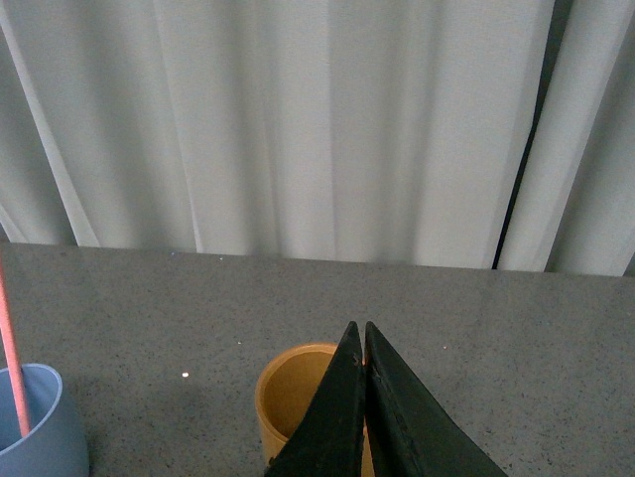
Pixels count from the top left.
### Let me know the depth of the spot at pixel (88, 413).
Approx. 37.9 cm

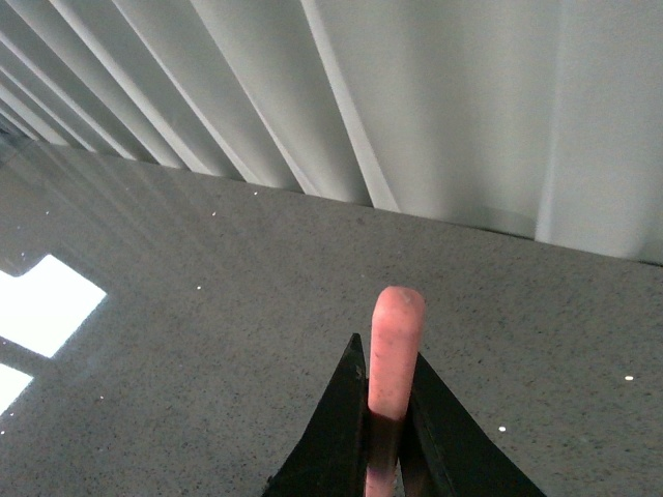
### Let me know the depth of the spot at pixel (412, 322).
Approx. 6.9 cm

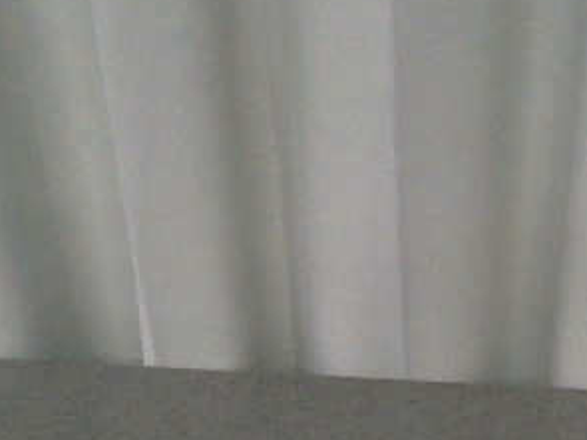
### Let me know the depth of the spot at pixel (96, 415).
Approx. 60.6 cm

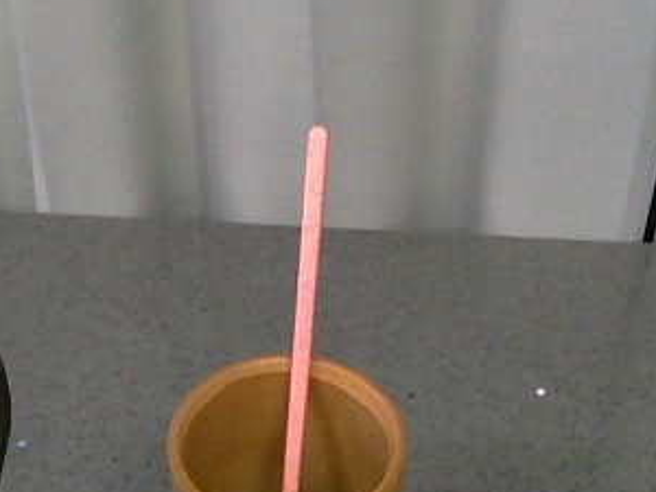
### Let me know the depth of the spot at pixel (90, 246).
Approx. 62.7 cm

